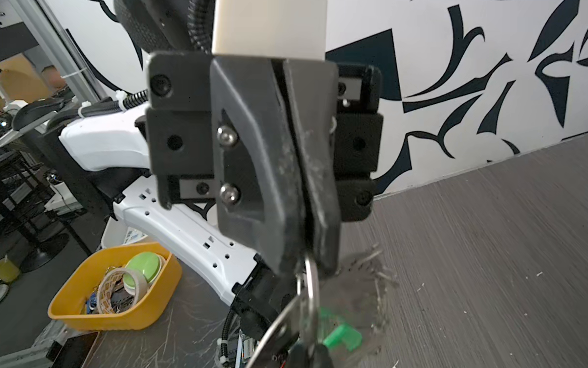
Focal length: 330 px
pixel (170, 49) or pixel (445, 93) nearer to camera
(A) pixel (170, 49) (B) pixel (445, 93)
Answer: A
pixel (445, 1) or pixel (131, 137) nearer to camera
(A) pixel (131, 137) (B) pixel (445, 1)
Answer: A
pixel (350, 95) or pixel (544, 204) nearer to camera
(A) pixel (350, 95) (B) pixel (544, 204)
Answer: A
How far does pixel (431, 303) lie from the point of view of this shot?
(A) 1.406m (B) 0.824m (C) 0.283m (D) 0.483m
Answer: D
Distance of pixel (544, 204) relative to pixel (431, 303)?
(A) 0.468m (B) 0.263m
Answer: B
